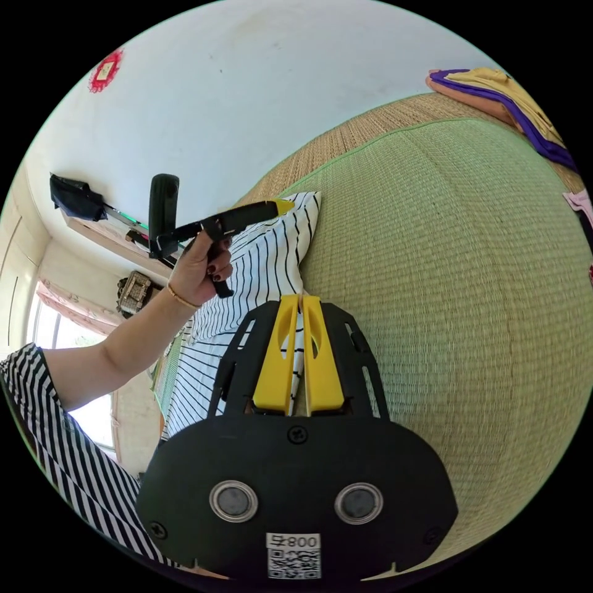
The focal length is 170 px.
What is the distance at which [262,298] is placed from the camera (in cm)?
26.8

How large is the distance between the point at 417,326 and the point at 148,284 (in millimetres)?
2609

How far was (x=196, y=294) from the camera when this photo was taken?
0.227 metres

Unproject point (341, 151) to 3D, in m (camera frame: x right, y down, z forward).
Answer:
(0.096, -0.334, 0.294)

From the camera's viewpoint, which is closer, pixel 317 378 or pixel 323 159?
pixel 317 378

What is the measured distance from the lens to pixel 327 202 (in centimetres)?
25.9

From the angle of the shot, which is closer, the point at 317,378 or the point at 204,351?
the point at 317,378

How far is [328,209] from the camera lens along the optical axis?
0.250 meters

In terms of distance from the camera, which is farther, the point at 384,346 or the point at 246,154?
the point at 246,154

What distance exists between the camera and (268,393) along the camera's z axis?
62 mm

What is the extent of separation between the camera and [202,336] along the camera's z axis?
0.396 metres

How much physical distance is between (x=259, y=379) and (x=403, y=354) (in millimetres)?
112

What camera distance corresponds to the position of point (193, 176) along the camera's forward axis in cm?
58.2

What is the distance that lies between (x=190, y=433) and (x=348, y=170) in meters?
0.372

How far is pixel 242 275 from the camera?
1.153ft

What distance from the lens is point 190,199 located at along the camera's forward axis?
2.350 ft

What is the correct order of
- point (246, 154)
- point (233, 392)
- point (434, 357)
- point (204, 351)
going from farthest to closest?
point (246, 154) > point (204, 351) > point (434, 357) > point (233, 392)

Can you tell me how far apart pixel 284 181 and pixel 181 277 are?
1.305 ft

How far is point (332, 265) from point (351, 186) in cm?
14.6

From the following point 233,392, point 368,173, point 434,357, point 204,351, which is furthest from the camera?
point 204,351

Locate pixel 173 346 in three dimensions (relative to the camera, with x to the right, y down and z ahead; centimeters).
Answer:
(-57.6, 20.8, 66.2)

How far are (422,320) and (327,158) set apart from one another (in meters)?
0.404

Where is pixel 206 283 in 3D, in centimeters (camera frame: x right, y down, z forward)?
(-13.4, -2.5, 23.1)
